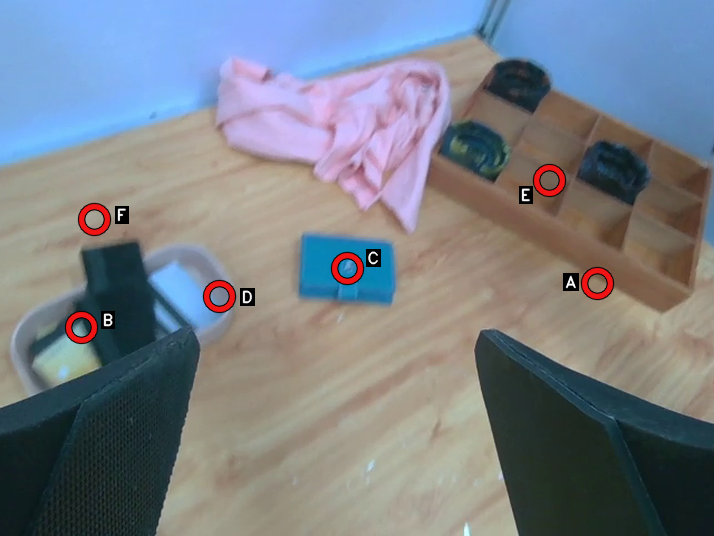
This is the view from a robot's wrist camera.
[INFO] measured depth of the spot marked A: 0.610 metres.
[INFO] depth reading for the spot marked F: 0.521 metres.
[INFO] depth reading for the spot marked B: 0.425 metres.
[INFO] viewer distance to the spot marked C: 0.525 metres.
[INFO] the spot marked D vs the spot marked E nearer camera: The spot marked D.
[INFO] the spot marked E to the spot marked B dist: 0.577 metres.
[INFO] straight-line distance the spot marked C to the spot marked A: 0.322 metres.
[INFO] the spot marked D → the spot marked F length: 0.180 metres.
